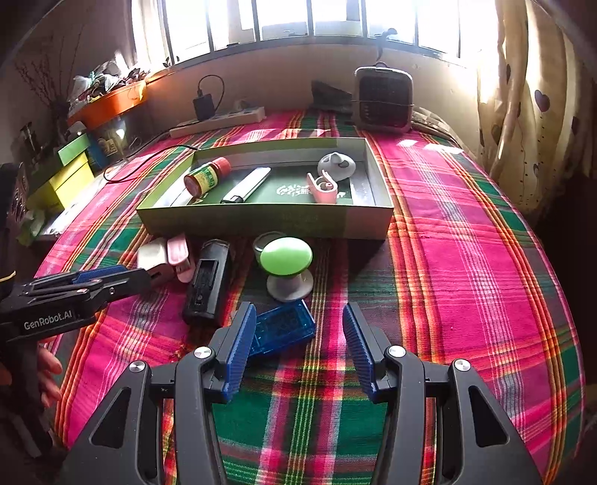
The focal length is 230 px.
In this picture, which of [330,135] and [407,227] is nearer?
[407,227]

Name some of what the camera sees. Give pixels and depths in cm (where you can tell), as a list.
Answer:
- blue translucent box (284, 327): 13.0 cm
- shallow green cardboard tray (261, 220): 18.5 cm
- grey rounded case (336, 166): 24.2 cm
- pink clip (323, 190): 21.0 cm
- small dark-rimmed jar (267, 243)
- bright plaid cloth (466, 261): 16.2 cm

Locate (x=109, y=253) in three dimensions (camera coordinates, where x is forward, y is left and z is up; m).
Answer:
(0.209, 0.226, -0.003)

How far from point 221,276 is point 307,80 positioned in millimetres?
570

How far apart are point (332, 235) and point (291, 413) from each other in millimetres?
137

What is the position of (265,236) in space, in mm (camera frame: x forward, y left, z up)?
(178, 24, 11)

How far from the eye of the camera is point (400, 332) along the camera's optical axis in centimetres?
13.2

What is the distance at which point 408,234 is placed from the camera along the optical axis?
7.50 inches

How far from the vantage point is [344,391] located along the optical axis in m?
0.111

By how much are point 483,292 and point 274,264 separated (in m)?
0.168

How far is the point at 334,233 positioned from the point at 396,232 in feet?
0.191

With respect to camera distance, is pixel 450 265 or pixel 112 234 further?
pixel 112 234

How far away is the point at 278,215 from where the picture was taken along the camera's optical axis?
18.0cm

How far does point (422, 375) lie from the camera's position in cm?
6.1

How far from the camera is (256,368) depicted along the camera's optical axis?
124 millimetres

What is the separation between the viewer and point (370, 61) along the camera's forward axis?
413 mm

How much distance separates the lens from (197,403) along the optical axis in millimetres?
51

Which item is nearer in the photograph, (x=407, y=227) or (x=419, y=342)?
(x=419, y=342)
